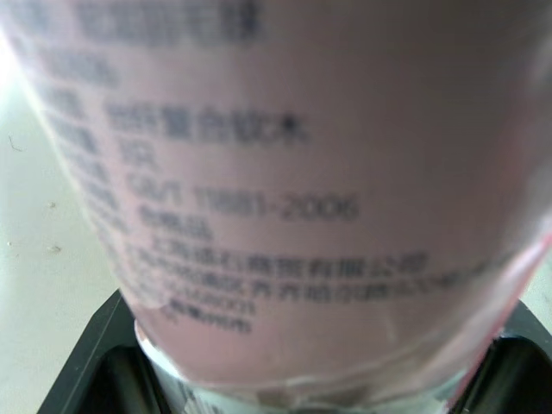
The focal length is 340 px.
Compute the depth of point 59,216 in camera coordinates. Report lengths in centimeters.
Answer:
That's 13cm.
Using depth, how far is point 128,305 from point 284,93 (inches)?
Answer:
About 2in apart.
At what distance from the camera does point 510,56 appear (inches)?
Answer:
I'd say 2in.
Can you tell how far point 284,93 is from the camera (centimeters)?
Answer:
4cm, roughly.
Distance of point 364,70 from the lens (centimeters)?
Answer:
It's 4cm away.
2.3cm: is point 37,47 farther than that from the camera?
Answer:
Yes.
